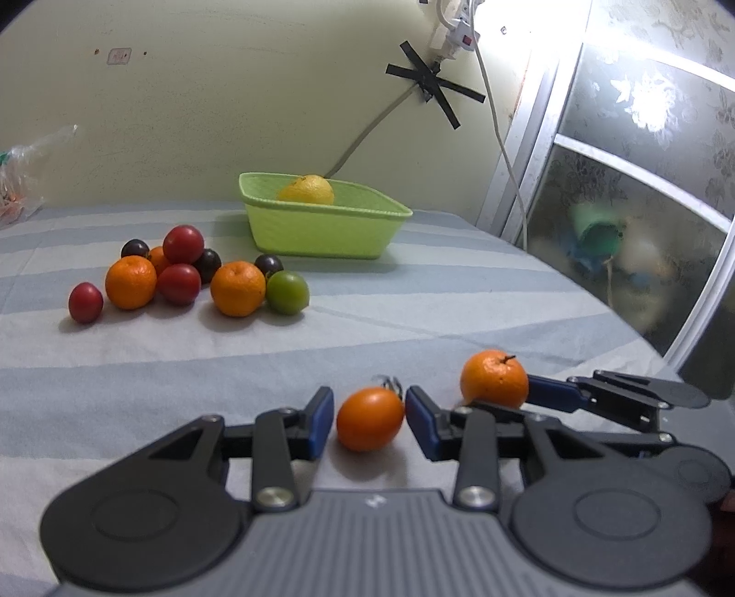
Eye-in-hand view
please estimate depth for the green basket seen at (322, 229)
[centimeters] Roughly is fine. 30 cm
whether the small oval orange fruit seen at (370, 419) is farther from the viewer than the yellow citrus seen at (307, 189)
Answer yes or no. No
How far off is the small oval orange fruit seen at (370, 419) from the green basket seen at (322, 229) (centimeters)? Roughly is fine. 21 cm
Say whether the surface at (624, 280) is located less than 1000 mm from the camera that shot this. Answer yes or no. Yes
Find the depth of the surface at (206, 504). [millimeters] 53 mm
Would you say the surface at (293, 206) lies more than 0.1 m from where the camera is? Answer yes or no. Yes
